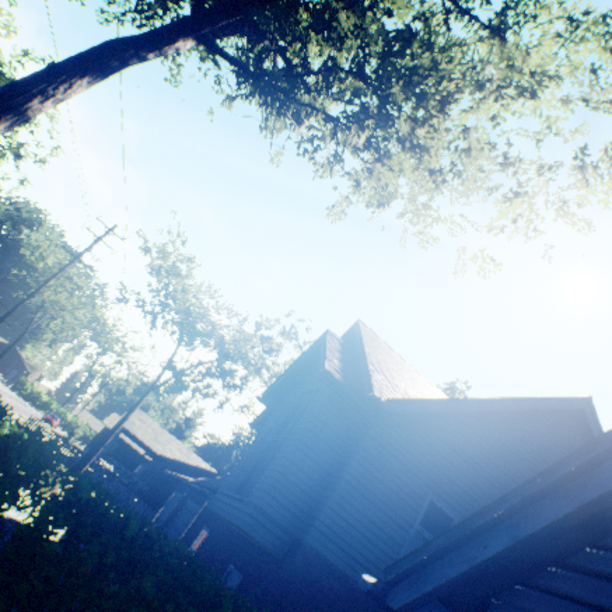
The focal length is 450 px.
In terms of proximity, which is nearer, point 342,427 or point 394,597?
point 394,597

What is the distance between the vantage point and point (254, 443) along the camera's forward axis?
44.9 ft

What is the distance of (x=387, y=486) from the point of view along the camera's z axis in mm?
10307

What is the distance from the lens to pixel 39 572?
15.6ft

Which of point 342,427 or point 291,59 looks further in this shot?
point 291,59

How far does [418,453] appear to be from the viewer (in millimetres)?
10848

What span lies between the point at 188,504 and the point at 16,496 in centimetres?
1731

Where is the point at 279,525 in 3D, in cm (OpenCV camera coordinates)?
(-56, 477, 970)

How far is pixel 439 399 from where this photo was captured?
35.8 feet

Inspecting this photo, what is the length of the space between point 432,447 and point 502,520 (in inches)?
321

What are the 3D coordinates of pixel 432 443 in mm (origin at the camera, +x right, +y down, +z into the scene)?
(3151, 3423, 11076)

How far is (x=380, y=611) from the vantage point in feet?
31.0

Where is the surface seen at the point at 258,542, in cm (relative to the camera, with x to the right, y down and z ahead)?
(-107, 542, 1025)

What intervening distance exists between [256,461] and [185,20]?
37.4ft

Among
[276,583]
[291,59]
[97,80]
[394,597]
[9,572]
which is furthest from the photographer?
[291,59]

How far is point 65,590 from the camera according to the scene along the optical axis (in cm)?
494

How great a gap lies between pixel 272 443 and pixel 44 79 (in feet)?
36.4

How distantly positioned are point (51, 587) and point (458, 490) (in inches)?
355

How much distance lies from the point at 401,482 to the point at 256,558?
3.84 meters

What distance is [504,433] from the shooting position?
1200 cm

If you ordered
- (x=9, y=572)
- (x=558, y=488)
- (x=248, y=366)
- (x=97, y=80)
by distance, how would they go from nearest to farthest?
(x=558, y=488) < (x=9, y=572) < (x=97, y=80) < (x=248, y=366)

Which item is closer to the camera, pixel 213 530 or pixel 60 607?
pixel 60 607

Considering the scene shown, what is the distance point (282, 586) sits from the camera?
8.88 meters
